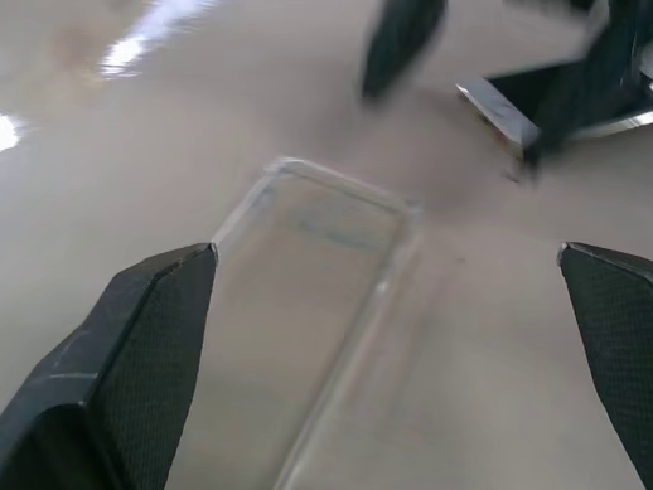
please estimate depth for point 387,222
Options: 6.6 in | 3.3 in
6.6 in
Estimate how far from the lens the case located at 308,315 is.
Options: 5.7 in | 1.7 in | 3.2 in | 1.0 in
5.7 in
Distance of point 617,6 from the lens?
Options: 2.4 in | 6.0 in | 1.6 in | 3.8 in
6.0 in
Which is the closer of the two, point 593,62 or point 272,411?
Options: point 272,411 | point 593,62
point 272,411
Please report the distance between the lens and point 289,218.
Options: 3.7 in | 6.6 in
6.6 in
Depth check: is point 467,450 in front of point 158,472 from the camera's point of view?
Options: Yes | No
No
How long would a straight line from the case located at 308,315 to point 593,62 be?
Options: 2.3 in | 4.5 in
4.5 in
